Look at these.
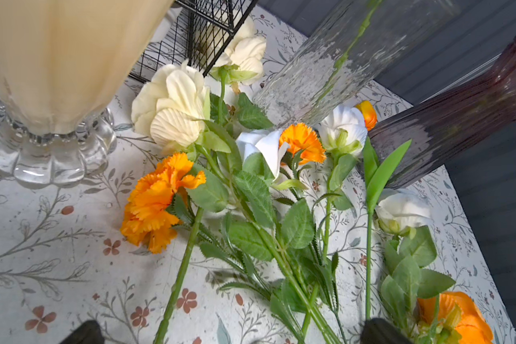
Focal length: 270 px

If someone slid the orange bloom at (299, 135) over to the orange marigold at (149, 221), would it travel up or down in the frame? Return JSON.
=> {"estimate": "down"}
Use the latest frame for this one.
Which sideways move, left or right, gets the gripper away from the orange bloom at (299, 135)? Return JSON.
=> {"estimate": "left"}
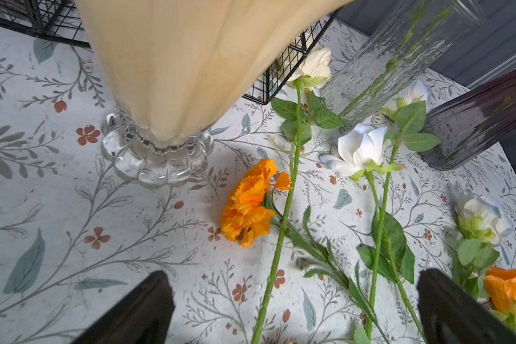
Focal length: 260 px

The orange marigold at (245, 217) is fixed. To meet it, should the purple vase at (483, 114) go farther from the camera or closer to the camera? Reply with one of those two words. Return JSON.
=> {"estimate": "closer"}
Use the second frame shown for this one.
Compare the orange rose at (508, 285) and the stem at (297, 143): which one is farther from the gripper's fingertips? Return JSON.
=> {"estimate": "orange rose"}
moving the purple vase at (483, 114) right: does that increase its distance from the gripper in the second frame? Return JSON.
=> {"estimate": true}
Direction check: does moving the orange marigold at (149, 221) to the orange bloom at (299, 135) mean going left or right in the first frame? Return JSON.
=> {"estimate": "right"}
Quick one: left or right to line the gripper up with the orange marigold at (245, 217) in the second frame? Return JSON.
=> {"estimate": "left"}
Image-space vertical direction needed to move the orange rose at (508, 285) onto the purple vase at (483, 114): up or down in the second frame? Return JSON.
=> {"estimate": "up"}
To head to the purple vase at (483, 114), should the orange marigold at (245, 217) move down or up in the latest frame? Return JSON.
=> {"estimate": "up"}
